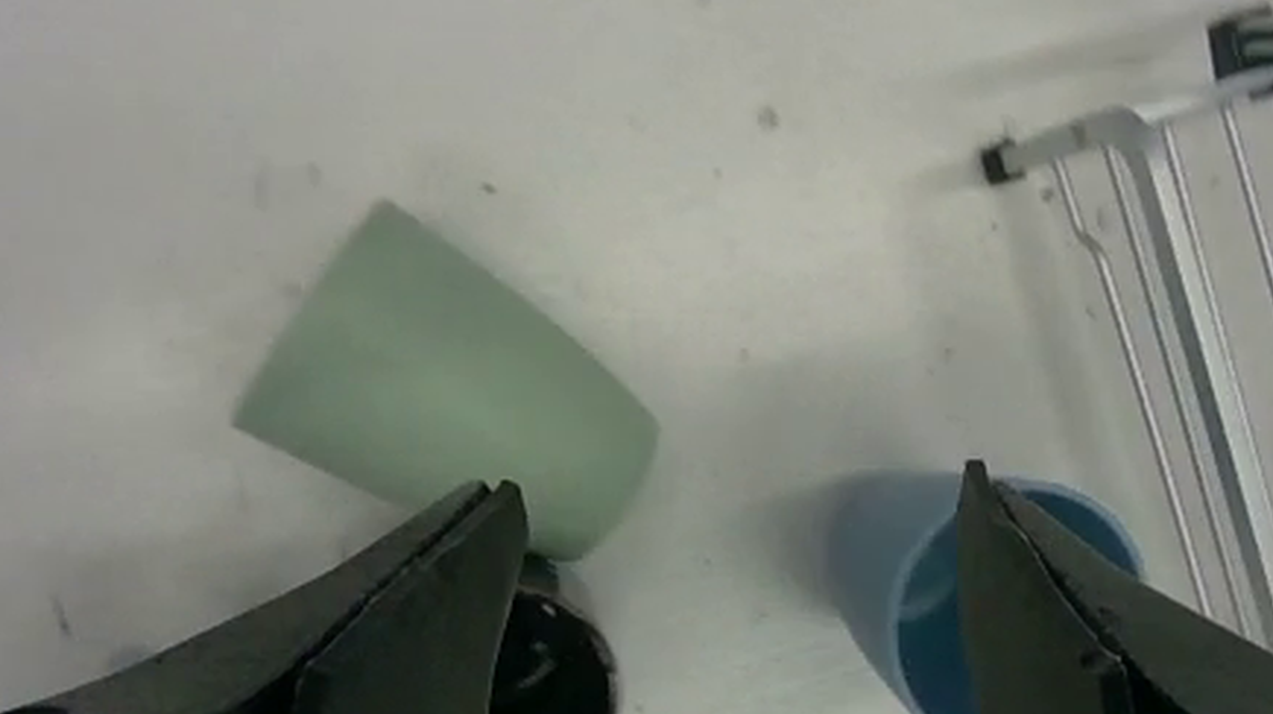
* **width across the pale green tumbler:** 3 in.
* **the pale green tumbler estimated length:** 4 in.
